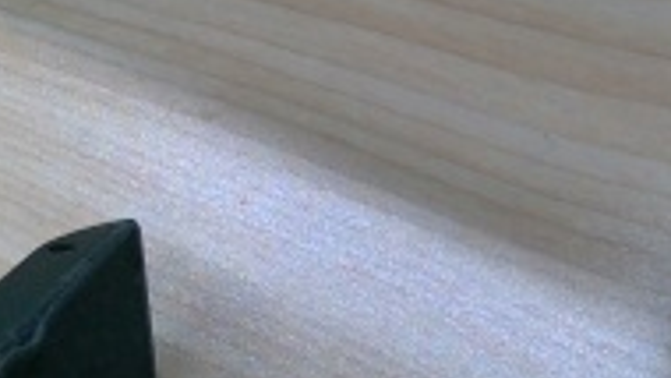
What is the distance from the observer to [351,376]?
0.334ft

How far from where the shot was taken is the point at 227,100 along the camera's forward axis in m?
0.127

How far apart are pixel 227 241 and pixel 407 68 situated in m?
0.042

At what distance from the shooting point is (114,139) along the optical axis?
0.124 metres

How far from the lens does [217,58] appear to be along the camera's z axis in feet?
0.431

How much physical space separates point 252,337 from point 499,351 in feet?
0.111

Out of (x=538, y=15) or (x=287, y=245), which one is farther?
(x=538, y=15)

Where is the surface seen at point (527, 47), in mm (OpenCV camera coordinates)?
(33, -24, 130)

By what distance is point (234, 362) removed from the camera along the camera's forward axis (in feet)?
0.341

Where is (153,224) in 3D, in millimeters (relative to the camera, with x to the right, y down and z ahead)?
(-27, 5, 116)

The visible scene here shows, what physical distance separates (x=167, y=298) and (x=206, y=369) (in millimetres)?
12

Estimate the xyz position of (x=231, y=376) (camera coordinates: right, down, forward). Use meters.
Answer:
(-0.014, 0.025, 0.103)

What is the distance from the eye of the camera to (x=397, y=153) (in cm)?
12.0

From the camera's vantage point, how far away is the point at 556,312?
0.105 metres

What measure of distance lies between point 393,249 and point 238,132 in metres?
0.032

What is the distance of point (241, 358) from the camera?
0.342 ft

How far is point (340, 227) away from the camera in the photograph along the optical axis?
0.114 metres

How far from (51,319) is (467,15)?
0.297 feet

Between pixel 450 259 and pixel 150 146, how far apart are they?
5.0 cm

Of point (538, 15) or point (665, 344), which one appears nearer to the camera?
point (665, 344)
